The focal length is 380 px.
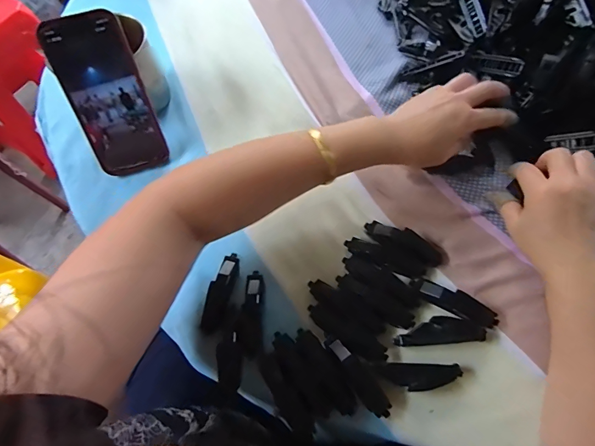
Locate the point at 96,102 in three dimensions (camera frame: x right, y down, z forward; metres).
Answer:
(-0.215, -0.129, 0.410)

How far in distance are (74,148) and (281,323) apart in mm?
351

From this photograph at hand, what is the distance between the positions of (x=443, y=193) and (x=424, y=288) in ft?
0.394

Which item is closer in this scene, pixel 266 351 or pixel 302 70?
pixel 266 351

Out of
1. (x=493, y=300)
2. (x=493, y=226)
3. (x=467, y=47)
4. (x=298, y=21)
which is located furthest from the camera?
(x=298, y=21)

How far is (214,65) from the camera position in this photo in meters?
0.516

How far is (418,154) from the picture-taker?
1.174ft

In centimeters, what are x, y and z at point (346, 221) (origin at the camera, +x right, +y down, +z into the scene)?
(5.2, -0.2, 39.9)

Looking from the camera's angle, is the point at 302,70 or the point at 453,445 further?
the point at 302,70

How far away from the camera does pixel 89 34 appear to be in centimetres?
38.2

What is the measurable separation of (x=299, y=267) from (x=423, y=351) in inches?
5.51

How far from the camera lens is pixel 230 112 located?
47.2 centimetres

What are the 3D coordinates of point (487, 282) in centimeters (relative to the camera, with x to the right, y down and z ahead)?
(18.3, 5.8, 36.1)

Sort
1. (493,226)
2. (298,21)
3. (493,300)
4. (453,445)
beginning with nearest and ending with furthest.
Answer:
(453,445) < (493,300) < (493,226) < (298,21)

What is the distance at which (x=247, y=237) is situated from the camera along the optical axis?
393 millimetres

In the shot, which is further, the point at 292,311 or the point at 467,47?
the point at 467,47

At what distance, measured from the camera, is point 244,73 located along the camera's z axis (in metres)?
0.505

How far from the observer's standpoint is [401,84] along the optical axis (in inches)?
19.56

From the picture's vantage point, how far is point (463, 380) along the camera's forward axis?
12.98 inches

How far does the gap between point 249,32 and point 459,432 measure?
53.5 cm

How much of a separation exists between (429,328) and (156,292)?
23.8 centimetres

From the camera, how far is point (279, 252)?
1.273 feet

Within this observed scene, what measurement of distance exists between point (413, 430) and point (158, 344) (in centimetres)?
29.2
